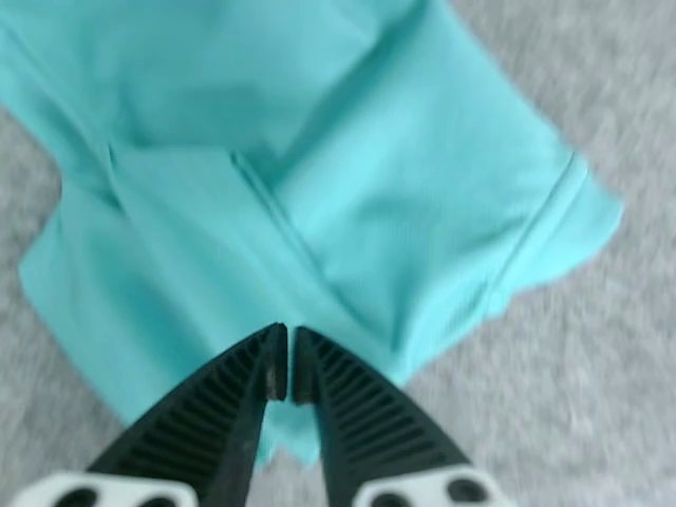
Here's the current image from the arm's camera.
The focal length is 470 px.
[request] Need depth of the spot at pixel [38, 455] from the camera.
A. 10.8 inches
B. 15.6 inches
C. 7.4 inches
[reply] C
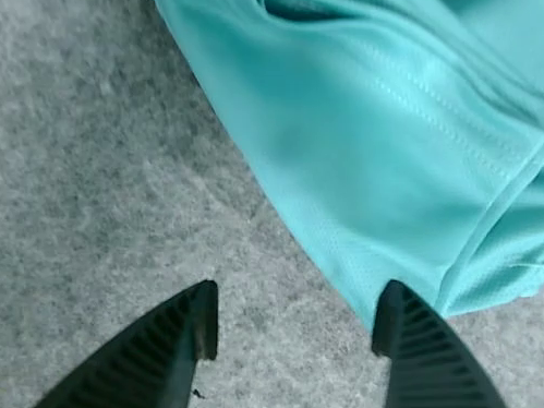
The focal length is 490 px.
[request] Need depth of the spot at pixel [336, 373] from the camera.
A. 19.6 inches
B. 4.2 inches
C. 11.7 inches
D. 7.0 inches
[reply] D
